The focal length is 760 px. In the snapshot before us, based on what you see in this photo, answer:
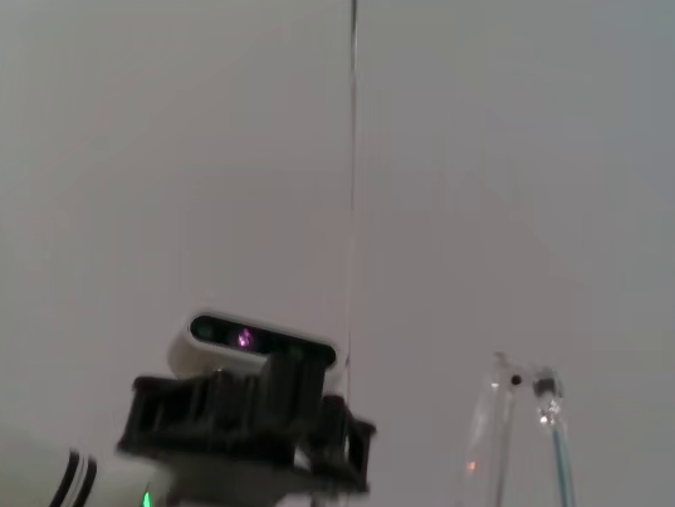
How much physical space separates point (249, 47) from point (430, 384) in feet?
1.224

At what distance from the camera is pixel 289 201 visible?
0.737m

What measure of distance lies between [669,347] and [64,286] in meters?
0.566

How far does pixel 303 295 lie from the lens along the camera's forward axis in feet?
2.371

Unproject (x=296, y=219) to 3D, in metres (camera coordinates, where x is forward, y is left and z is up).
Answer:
(0.734, 0.040, 0.033)

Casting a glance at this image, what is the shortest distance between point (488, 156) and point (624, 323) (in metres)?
0.204

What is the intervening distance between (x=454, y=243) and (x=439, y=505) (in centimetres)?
24.4

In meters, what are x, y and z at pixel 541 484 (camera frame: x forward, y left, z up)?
(0.682, -0.184, -0.209)

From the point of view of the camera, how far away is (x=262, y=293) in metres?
0.723

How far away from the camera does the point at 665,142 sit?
73.0 cm

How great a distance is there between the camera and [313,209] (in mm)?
736

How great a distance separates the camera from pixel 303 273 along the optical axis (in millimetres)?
726

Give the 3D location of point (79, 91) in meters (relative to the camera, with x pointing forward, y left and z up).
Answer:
(0.756, 0.249, 0.157)

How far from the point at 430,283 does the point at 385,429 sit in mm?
143

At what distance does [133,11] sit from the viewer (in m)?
0.769

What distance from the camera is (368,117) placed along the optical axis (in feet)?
2.454

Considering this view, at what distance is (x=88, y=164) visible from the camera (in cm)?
74.3

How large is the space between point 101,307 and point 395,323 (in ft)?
0.903
